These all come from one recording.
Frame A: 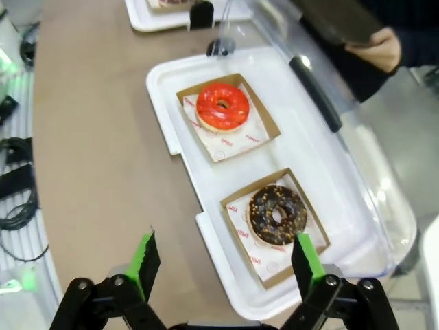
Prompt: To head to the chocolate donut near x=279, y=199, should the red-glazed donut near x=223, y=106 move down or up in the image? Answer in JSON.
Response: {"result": "down"}

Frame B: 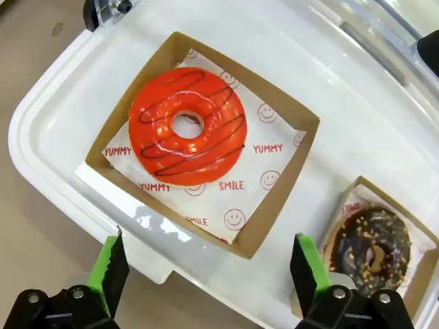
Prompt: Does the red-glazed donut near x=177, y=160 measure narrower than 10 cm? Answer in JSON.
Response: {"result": true}

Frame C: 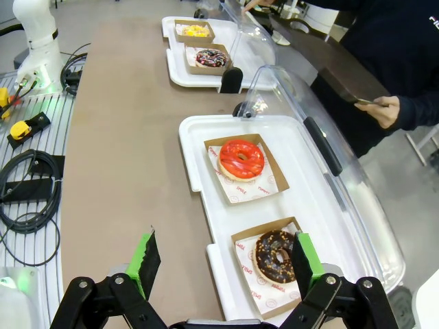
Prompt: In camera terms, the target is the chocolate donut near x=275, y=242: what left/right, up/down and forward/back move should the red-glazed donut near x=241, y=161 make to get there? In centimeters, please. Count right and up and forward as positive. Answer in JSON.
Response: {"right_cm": 5.0, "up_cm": -13.7, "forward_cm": -7.8}

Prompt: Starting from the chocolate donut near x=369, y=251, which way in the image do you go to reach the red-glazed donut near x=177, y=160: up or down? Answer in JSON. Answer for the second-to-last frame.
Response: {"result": "up"}

